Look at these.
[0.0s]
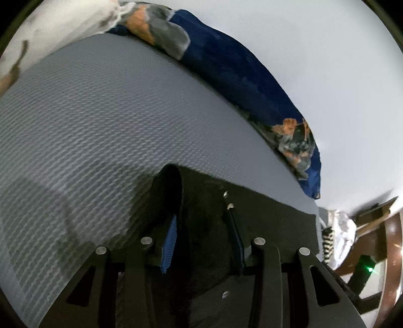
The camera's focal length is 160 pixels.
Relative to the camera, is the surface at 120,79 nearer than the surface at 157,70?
Yes
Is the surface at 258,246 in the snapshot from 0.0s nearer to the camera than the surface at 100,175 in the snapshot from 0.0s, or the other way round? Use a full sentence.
Measured from the camera, the closer of the surface at 100,175 in the snapshot from 0.0s and the surface at 258,246 in the snapshot from 0.0s is the surface at 258,246 in the snapshot from 0.0s.
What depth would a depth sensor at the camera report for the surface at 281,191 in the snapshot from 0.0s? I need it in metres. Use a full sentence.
The camera's distance to the surface at 281,191 in the snapshot from 0.0s comes out to 0.335 m.
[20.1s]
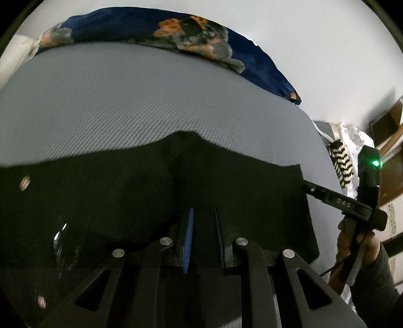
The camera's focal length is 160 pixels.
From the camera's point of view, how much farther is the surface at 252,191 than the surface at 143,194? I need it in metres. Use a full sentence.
Seen from the camera, the surface at 252,191 lies further off than the surface at 143,194 by about 0.062 m.
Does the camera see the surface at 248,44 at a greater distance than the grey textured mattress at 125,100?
Yes
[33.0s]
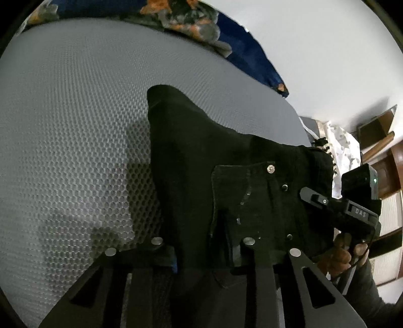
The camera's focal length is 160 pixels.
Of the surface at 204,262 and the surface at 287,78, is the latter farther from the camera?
Yes
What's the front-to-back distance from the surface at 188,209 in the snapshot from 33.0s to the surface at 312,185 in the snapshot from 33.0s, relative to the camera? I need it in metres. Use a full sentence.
Subtracting the depth of the surface at 188,209 in the snapshot from 33.0s from that of the surface at 312,185 in the snapshot from 33.0s gives 0.073 m.
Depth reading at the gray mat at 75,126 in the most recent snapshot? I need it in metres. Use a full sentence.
The z-distance from the camera to the gray mat at 75,126 in the most recent snapshot is 0.119 m.
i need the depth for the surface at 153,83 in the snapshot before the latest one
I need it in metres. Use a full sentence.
The distance between the lens and the surface at 153,83 in the snapshot before the latest one is 0.245 m.
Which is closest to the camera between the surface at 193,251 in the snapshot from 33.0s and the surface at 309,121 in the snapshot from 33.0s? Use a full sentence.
Of the surface at 193,251 in the snapshot from 33.0s and the surface at 309,121 in the snapshot from 33.0s, the lower depth value goes to the surface at 193,251 in the snapshot from 33.0s.
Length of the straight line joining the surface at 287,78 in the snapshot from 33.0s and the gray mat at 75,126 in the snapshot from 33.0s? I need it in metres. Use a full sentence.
The Euclidean distance from the surface at 287,78 in the snapshot from 33.0s to the gray mat at 75,126 in the snapshot from 33.0s measures 0.782 m.
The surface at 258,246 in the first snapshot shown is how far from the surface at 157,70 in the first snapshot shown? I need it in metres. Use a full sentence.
The estimated distance from the surface at 258,246 in the first snapshot shown to the surface at 157,70 in the first snapshot shown is 0.241 m.
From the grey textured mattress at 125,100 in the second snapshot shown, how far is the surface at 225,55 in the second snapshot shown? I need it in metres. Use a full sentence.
The straight-line distance between the grey textured mattress at 125,100 in the second snapshot shown and the surface at 225,55 in the second snapshot shown is 0.325 m.
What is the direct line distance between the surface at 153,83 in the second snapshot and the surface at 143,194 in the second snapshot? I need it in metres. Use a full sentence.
The real-world distance between the surface at 153,83 in the second snapshot and the surface at 143,194 in the second snapshot is approximately 0.210 m.
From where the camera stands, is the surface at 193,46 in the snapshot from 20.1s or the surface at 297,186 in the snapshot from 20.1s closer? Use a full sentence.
Between the surface at 297,186 in the snapshot from 20.1s and the surface at 193,46 in the snapshot from 20.1s, the nearer to the camera turns out to be the surface at 297,186 in the snapshot from 20.1s.
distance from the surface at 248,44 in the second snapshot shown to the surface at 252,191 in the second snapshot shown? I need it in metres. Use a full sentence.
Measured point to point, the surface at 248,44 in the second snapshot shown and the surface at 252,191 in the second snapshot shown are 0.448 m apart.
